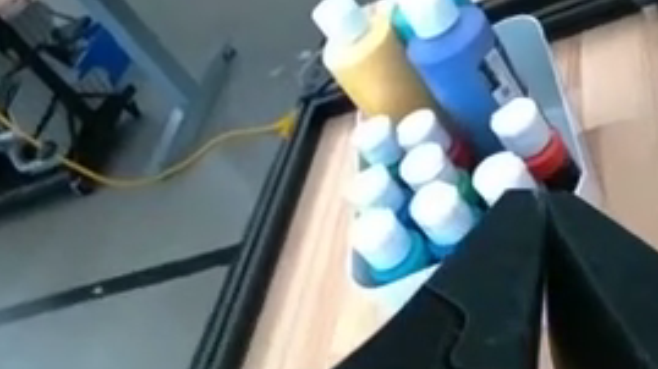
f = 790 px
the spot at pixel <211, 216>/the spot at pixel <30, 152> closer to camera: The spot at pixel <211, 216>
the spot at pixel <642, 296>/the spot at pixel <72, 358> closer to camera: The spot at pixel <642, 296>
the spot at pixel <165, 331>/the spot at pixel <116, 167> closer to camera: The spot at pixel <165, 331>
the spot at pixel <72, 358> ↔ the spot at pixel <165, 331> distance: 32 cm
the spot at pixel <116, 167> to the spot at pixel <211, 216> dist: 75 cm
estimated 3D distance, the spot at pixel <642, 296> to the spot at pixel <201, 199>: 253 cm
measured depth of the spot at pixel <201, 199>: 257 cm
